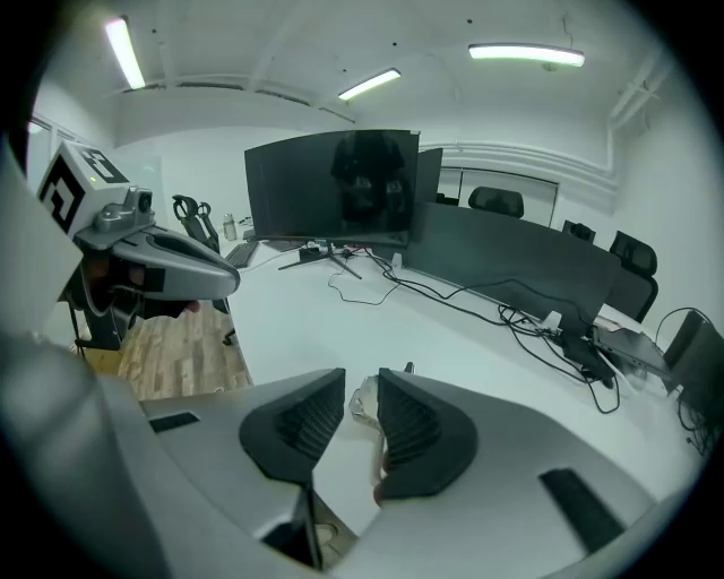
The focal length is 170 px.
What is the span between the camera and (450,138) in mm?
2258

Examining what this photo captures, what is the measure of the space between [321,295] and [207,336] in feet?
5.38

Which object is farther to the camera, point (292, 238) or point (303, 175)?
point (292, 238)

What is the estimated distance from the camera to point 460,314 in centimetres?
40.6

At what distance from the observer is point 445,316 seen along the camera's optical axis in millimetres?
406

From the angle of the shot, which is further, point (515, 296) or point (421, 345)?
point (515, 296)

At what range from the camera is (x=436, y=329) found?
14.31 inches

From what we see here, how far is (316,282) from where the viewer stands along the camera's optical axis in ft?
1.80

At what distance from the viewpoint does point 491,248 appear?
408mm

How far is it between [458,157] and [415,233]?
3287 millimetres

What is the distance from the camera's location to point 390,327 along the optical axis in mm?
373

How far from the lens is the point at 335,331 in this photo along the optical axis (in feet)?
1.17

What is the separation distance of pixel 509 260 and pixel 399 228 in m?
0.34

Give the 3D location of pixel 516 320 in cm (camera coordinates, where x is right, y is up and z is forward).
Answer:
(41.9, -9.6, 36.8)

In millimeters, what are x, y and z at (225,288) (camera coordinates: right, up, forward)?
(-114, -3, 120)

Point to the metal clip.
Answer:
(364, 406)

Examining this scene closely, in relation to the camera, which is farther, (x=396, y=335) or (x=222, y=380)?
(x=222, y=380)

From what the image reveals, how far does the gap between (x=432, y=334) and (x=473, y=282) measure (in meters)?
0.26
